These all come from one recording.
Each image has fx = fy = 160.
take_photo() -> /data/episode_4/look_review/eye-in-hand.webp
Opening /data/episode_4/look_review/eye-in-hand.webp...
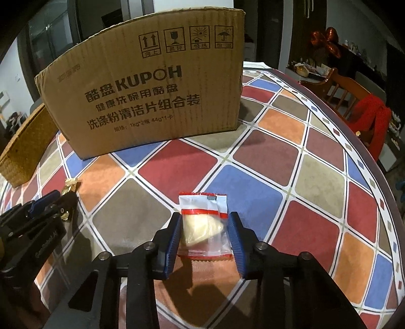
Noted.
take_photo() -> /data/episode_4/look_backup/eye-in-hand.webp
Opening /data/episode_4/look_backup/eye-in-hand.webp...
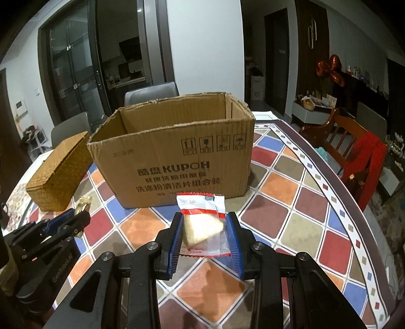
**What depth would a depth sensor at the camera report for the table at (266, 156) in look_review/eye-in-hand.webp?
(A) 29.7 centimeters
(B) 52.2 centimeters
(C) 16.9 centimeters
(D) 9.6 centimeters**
C

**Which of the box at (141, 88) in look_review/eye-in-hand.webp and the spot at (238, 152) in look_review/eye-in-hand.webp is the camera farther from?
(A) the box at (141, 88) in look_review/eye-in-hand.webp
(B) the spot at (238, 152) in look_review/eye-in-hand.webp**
B

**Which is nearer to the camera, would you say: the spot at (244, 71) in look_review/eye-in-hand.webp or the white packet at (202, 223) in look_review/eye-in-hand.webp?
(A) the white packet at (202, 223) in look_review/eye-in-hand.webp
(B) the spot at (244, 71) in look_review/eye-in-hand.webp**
A

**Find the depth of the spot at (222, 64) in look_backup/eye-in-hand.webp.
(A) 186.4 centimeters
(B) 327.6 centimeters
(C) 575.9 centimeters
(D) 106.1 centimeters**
D

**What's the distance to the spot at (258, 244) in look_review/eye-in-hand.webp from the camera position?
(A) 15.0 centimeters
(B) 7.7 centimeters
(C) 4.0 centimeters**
B

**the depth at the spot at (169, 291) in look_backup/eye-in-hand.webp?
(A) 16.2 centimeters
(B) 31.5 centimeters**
A

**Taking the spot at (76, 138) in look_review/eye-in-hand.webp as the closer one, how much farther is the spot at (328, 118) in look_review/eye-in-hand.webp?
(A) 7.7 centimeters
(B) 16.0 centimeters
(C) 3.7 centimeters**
A

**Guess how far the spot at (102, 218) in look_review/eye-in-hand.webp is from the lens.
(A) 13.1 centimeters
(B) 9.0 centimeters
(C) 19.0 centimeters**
A

